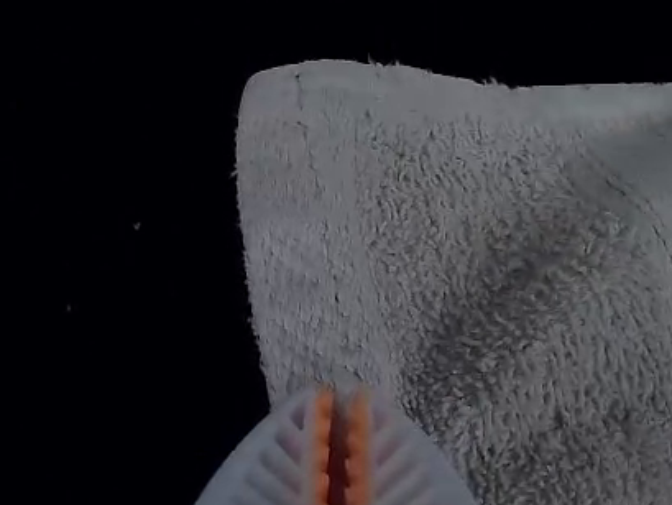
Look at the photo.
In this image, the depth of the point at (327, 166) is roughly 154 millimeters.
The point at (528, 257) has a depth from the camera of 153 millimeters.
The point at (441, 389) lies at roughly 142 millimeters from the camera.
The point at (526, 389) is at a depth of 144 millimeters.
The picture puts the point at (589, 356) at a depth of 147 millimeters.
Between the point at (334, 209) and the point at (446, 375), the distance is 33 millimeters.
The point at (446, 375) sits 143 millimeters from the camera.
